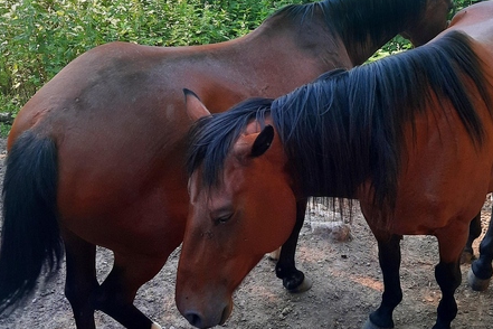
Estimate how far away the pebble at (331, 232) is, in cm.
384.0
